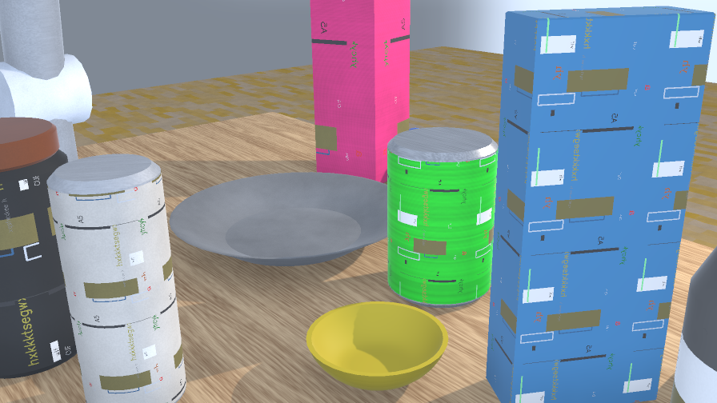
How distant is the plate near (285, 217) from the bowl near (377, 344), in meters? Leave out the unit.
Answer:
0.228
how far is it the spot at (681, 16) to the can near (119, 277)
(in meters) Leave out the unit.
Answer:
0.283
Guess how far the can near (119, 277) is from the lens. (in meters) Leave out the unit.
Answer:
0.337
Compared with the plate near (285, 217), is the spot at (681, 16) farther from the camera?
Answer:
No.
